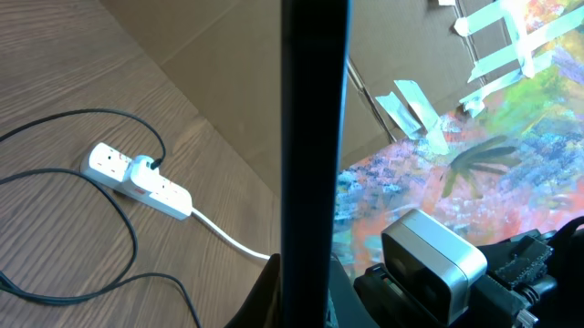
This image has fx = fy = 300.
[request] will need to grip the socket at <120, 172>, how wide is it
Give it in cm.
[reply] 7.2 cm
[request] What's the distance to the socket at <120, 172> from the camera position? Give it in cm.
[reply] 48.6 cm
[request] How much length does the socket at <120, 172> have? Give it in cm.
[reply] 20.0 cm
